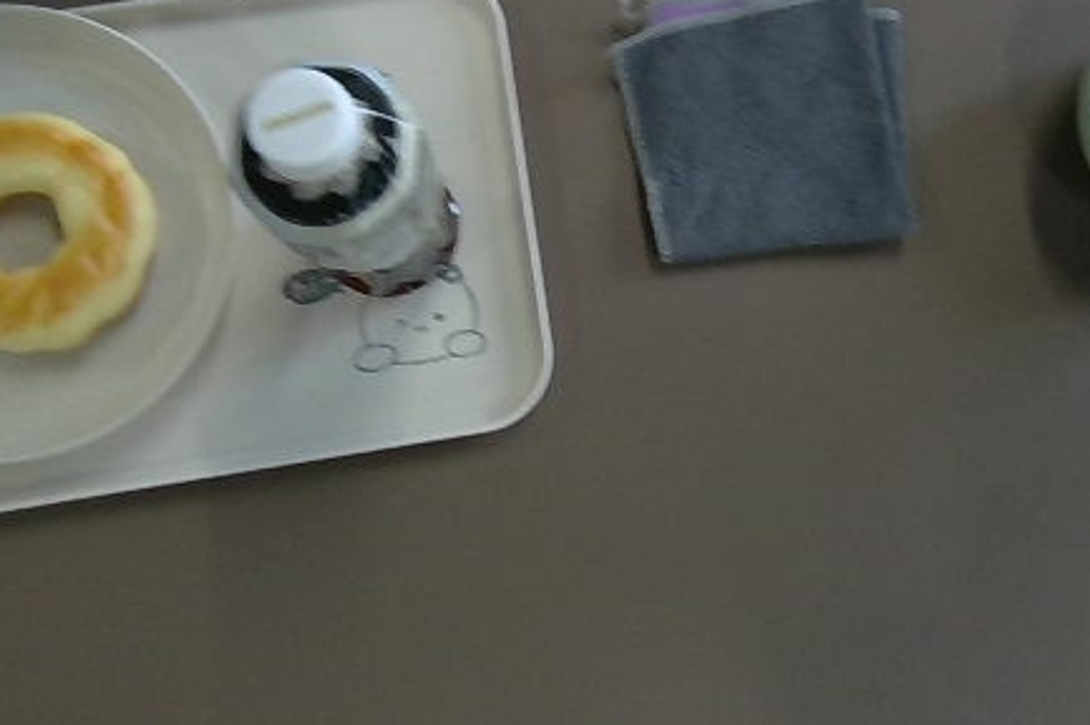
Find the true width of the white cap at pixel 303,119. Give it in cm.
I'd estimate 3.8 cm.
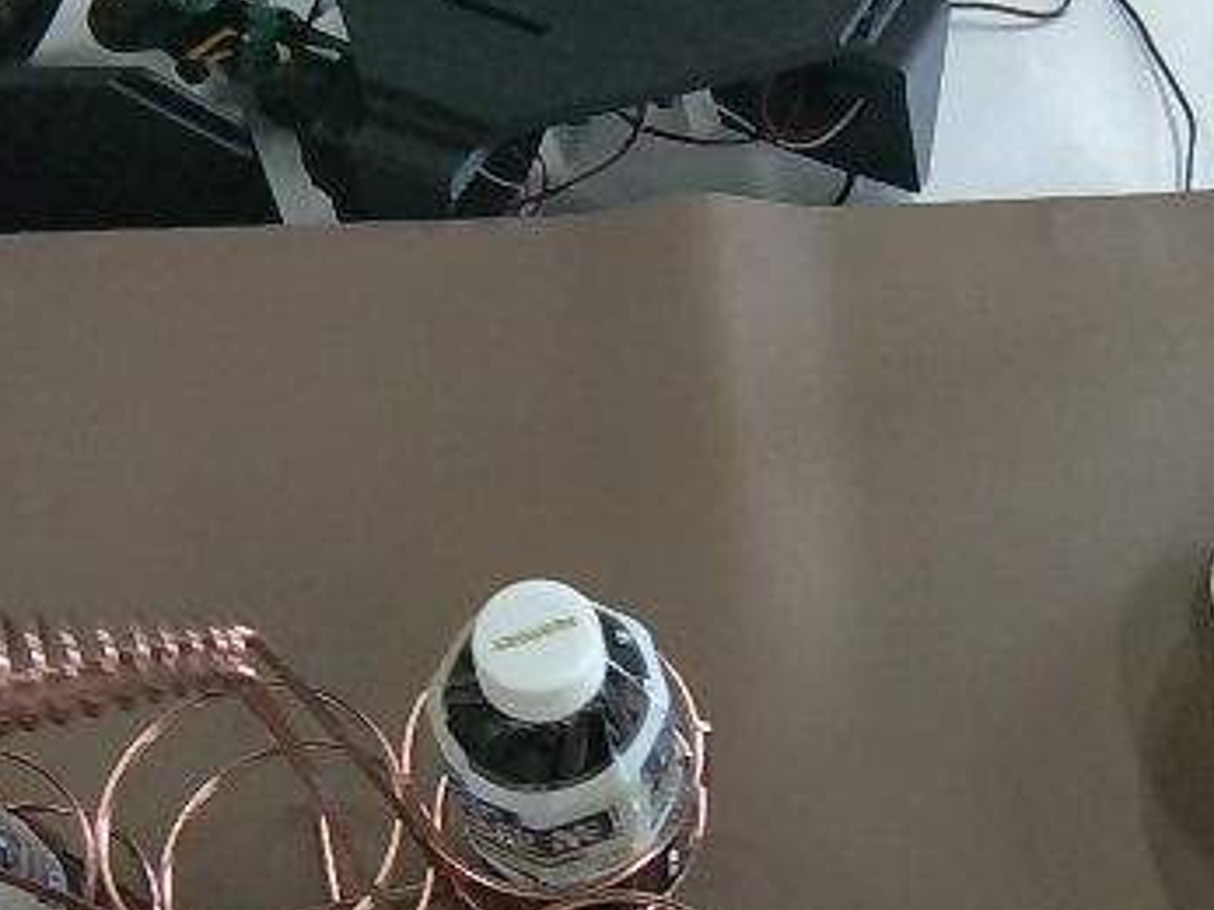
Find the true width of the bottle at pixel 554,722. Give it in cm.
I'd estimate 5.8 cm.
